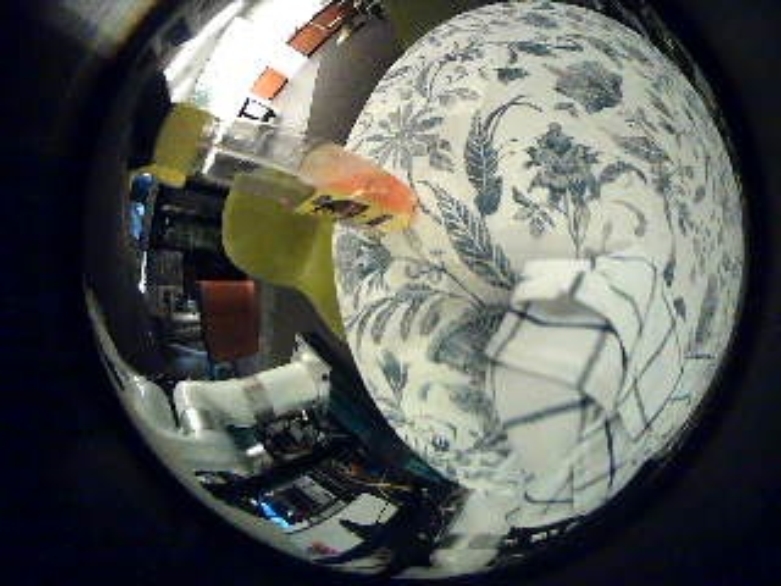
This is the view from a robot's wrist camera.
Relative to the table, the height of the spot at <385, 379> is 0.0 in.
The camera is 6.3 in above the table.
